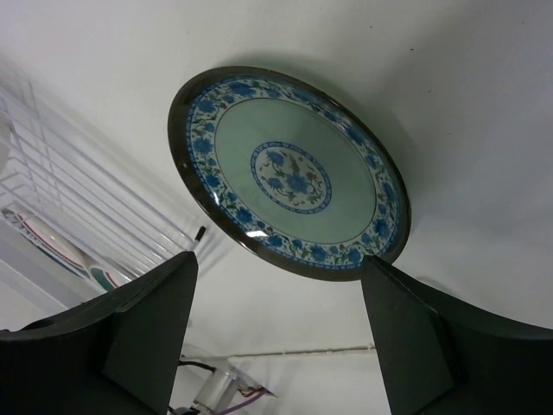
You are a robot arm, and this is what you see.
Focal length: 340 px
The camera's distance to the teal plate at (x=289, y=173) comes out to one hundred ninety-eight millimetres.
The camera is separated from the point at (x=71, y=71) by two hundred forty millimetres.
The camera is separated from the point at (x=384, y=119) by one hundred forty-eight millimetres.
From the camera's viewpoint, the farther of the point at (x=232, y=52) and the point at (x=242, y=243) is the point at (x=242, y=243).
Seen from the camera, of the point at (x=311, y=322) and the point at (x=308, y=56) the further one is the point at (x=311, y=322).
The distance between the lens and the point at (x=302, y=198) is two hundred eight millimetres.
